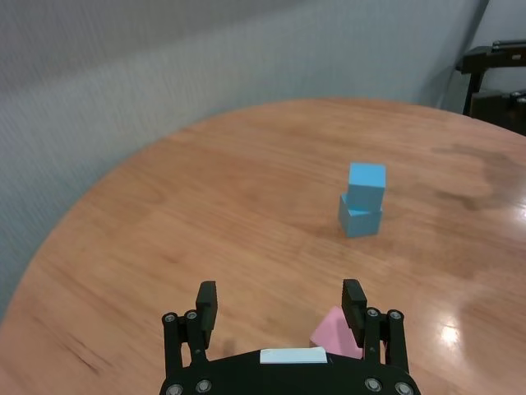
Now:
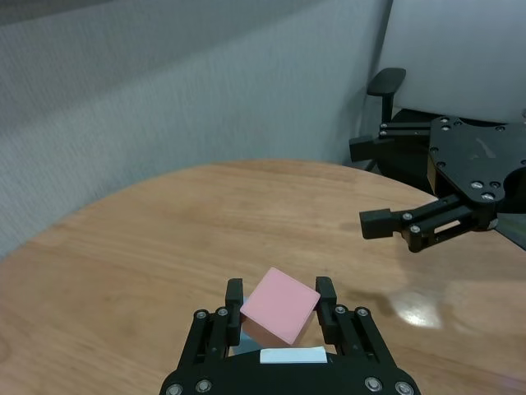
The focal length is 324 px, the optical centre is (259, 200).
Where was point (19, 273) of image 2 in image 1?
[160, 156]
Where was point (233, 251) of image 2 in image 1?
[334, 157]
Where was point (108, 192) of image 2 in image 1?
[222, 112]
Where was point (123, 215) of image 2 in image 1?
[238, 127]
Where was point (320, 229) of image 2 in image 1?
[411, 149]
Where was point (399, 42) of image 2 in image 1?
[500, 18]
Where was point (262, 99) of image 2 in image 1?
[354, 57]
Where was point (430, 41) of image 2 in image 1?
out of view
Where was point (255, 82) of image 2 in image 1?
[351, 39]
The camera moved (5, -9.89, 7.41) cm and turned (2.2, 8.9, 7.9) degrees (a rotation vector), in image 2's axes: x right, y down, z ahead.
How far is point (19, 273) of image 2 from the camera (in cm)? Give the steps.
Same point in image 1: (160, 156)
Lens distortion: small
With the camera's turn undone = (160, 156) rotated by (-2.2, -8.9, -7.9) degrees = (98, 185)
Disparity in y = 185 - 273 = -88 px
Pixels from centre = 185 - 200 = -15 px
Depth = (focal length * move down - pixels from centre * move ahead) / disparity = (324 * (-9.89) - (-15) * 7.41) / (-88) = (-3204.36 - (-111.15)) / (-88) = -3093.21 / (-88) = 35.2 cm
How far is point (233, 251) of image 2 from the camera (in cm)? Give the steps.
Same point in image 1: (334, 157)
Lens distortion: small
With the camera's turn undone = (334, 157) rotated by (-2.2, -8.9, -7.9) degrees = (277, 164)
Disparity in y = 164 - 251 = -87 px
Pixels from centre = 164 - 200 = -36 px
Depth = (focal length * move down - pixels from centre * move ahead) / disparity = (324 * (-9.89) - (-36) * 7.41) / (-87) = (-3204.36 - (-266.76)) / (-87) = -2937.6 / (-87) = 33.8 cm
